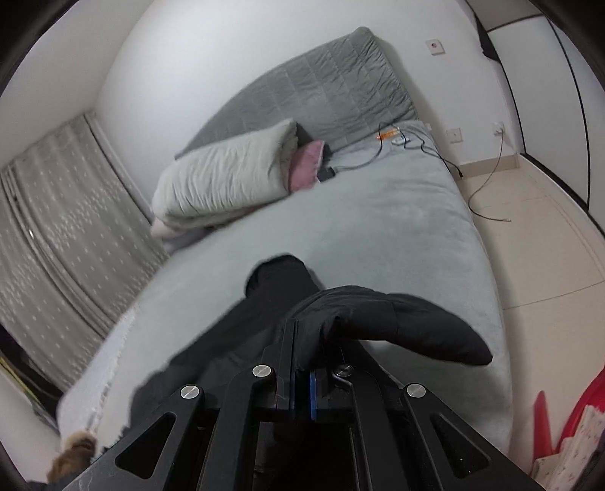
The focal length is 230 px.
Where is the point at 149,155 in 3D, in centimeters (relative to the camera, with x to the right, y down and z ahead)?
(-164.3, -114.1, 187.6)

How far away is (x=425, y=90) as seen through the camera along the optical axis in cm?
87.9

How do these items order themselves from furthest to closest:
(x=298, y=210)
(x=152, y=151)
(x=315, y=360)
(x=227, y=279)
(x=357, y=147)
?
(x=152, y=151) > (x=357, y=147) > (x=298, y=210) > (x=227, y=279) > (x=315, y=360)

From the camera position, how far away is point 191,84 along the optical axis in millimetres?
1286

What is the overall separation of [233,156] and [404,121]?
0.952 meters

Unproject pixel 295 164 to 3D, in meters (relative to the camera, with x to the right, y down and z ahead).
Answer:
(-0.035, -0.497, 1.095)

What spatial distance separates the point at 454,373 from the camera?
0.603 feet

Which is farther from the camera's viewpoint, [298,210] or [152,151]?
[152,151]

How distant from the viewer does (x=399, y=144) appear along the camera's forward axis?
0.816m

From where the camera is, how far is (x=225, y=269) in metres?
0.713

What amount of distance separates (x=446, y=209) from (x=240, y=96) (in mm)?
1567

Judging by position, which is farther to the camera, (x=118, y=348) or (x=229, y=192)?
(x=229, y=192)

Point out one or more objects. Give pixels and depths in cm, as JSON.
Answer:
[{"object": "grey bed", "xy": [397, 234], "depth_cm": 41.2}]

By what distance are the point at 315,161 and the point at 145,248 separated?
2.250m

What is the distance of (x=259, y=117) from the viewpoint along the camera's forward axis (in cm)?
132.1

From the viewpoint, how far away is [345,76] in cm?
97.1

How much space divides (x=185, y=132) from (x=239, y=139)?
36.64 inches

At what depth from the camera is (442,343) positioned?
101 mm
